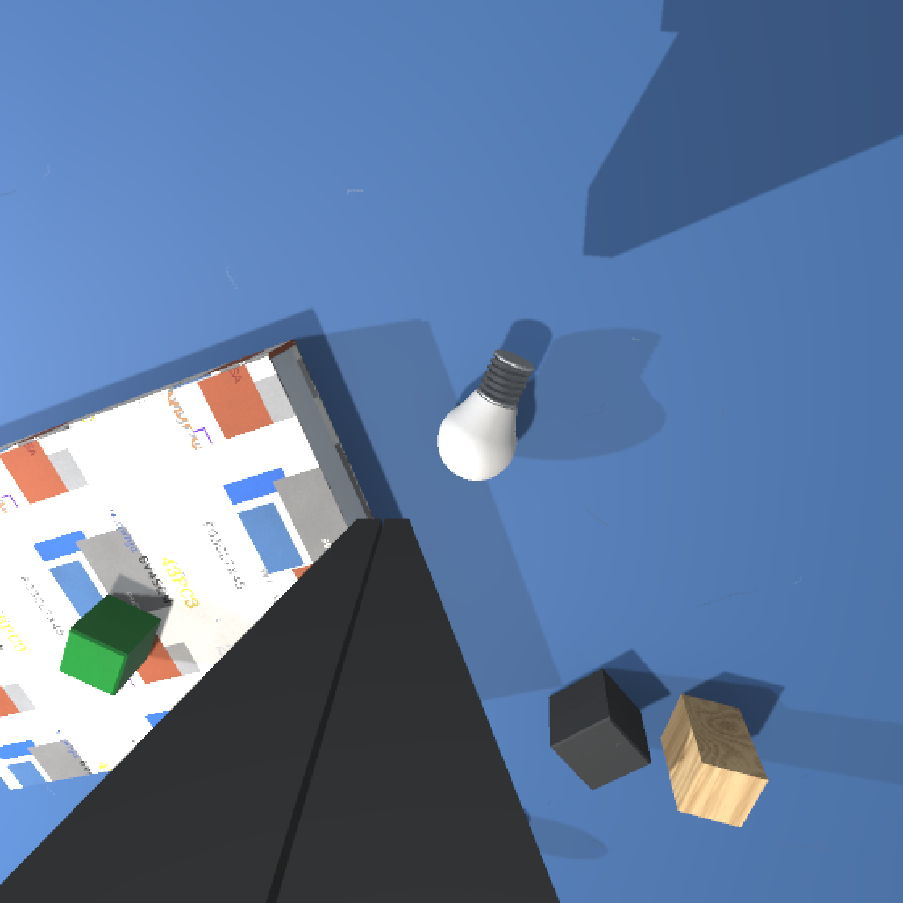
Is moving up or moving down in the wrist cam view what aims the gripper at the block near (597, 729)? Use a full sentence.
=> In the wrist camera frame, the gripper points at the block near (597, 729) by going down.
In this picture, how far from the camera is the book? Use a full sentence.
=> The camera is separated from the book by 218 millimeters.
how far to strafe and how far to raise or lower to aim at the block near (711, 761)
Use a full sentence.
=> The lateral and vertical move bringing the gripper in line with the block near (711, 761) is 104 millimeters to the right and 121 millimeters down.
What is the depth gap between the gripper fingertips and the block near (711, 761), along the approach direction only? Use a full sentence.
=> The approach depth from the fingertips to the block near (711, 761) is about 62 millimeters.
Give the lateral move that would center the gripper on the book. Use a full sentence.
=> The left/right displacement of the book relative to the tool tip is 91 millimeters to the left.
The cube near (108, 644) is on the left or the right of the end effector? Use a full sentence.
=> In the photo, the cube near (108, 644) is found to the left of the gripper.
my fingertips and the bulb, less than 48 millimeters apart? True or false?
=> False.
